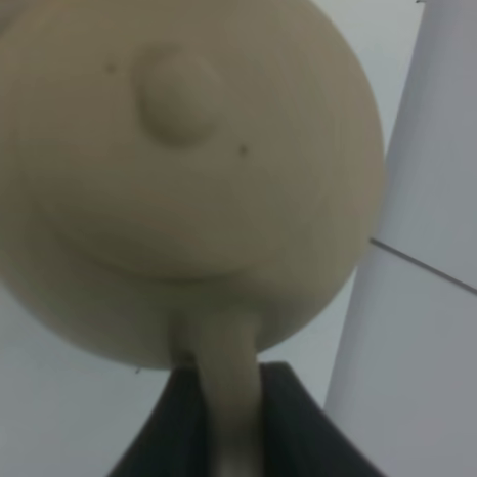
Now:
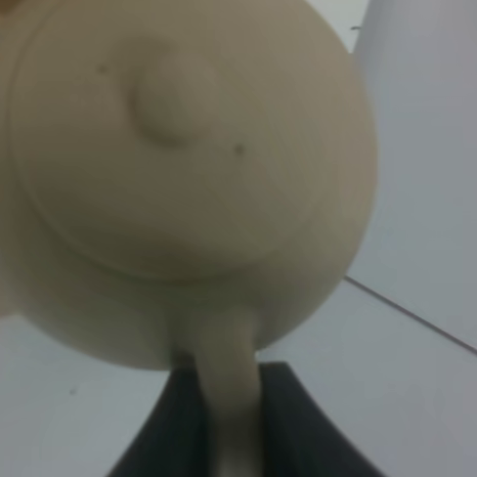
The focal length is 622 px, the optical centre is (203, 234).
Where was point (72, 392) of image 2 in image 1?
[134, 376]
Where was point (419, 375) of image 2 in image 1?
out of view
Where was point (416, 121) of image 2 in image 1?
out of view
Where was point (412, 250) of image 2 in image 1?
out of view
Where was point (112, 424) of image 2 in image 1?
hidden
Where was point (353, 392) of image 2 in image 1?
[439, 394]
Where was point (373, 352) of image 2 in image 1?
[457, 350]
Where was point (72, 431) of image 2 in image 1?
[137, 417]
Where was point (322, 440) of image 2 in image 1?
on the gripper
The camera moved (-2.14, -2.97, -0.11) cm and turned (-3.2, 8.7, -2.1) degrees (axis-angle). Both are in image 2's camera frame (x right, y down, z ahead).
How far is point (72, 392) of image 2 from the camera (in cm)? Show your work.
Same point in image 1: (134, 376)
Lens distortion: small
Without the rotation = (134, 376) rotated by (3.2, -8.7, 2.1) degrees = (33, 339)
Shift in y = 339 − 392 = -53 px
Pixels from centre = 339 − 234 = 105 px
Depth = (focal length × move down − pixels from centre × move ahead) / shift = (622 × (-2.97) − 105 × (-0.11)) / (-53) = (-1847.34 − (-11.55)) / (-53) = -1835.79 / (-53) = 34.6 cm
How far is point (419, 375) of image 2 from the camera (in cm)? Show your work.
Same point in image 1: out of view, so can't triangulate
Estimated depth ≈ 48.3 cm
